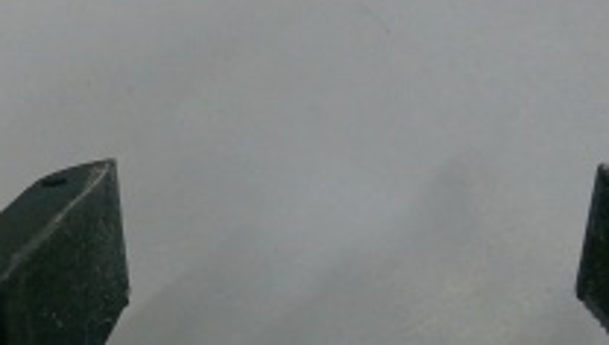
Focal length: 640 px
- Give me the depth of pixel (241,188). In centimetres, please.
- 13.7 cm
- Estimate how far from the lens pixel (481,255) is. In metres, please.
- 0.132 m
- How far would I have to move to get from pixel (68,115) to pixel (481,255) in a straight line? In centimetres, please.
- 9.5 cm
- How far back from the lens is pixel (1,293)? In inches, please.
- 2.7 in
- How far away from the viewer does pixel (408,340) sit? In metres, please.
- 0.123 m
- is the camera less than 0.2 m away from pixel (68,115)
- yes
